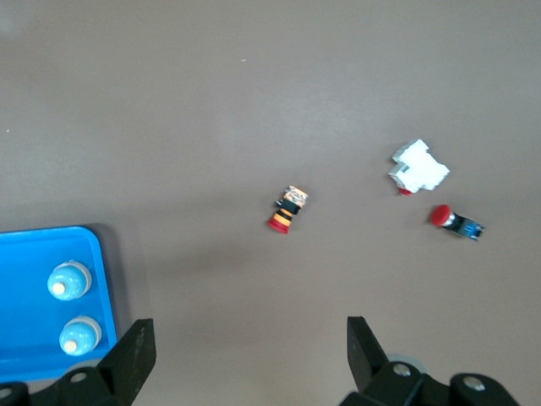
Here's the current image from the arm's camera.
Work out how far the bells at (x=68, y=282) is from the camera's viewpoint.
0.528 m

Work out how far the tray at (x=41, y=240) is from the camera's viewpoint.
0.558 m

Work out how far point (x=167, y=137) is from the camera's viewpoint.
0.540 m

